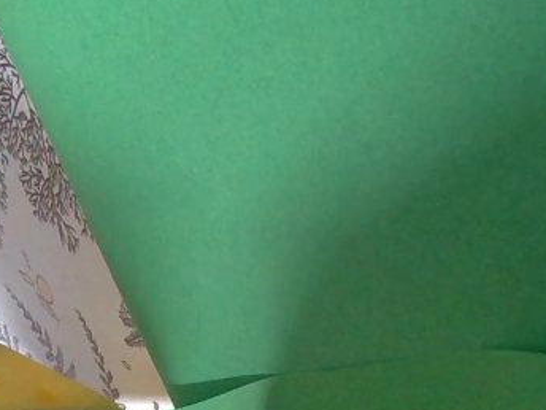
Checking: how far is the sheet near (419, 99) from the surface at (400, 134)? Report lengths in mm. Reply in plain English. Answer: Somewhere around 4mm.
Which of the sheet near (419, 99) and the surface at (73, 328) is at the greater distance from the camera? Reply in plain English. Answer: The surface at (73, 328), by depth.
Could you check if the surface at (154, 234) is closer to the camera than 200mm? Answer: Yes.
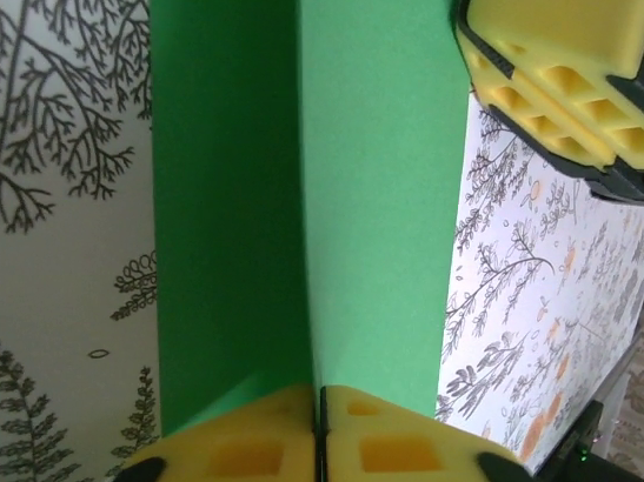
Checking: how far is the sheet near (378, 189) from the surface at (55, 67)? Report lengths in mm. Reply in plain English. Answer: Somewhere around 74mm.
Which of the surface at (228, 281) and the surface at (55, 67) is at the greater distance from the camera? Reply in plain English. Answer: The surface at (228, 281), by depth.
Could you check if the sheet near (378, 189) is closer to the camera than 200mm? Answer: Yes.
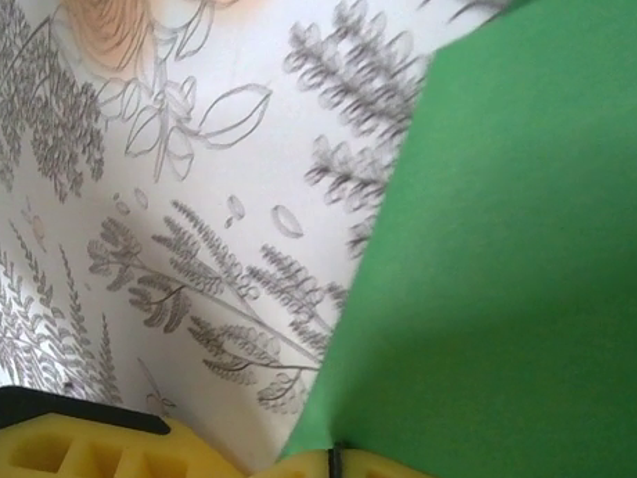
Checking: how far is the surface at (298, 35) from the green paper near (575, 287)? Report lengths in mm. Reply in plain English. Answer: Somewhere around 51mm.
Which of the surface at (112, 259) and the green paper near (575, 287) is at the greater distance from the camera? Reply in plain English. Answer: The surface at (112, 259), by depth.
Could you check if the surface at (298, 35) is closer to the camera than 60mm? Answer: No.
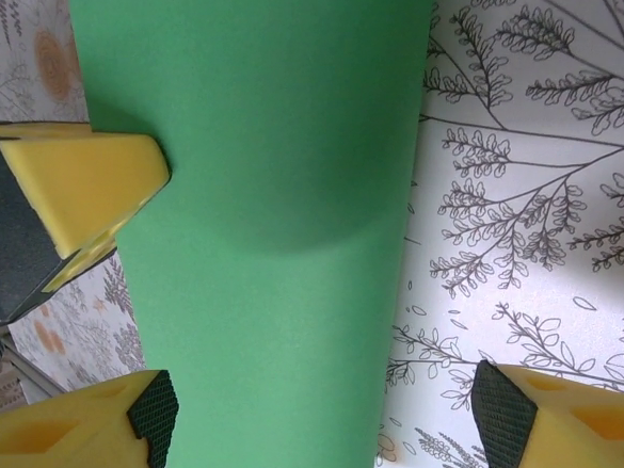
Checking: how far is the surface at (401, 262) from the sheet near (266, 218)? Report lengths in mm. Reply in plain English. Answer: Somewhere around 50mm.
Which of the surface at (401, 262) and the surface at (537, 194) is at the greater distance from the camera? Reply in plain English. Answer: The surface at (401, 262), by depth.
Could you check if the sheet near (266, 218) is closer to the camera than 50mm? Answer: No.
